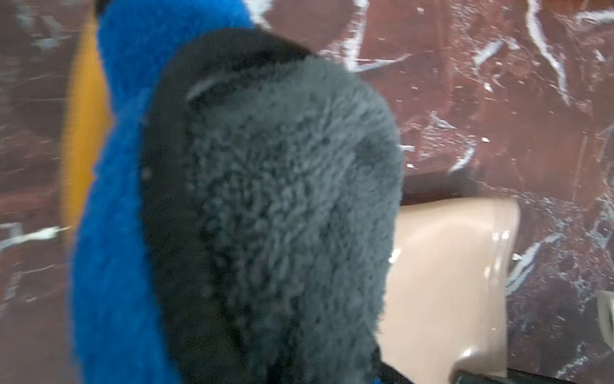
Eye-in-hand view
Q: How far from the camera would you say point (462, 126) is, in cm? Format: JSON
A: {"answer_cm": 26.1}
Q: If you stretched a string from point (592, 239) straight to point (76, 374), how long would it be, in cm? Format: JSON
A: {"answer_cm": 43.3}
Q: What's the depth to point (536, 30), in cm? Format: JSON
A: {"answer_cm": 27.9}
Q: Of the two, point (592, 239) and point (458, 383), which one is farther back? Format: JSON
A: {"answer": "point (592, 239)"}
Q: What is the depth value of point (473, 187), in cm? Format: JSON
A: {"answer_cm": 27.1}
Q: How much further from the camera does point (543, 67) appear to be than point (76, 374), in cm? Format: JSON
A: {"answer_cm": 10.6}
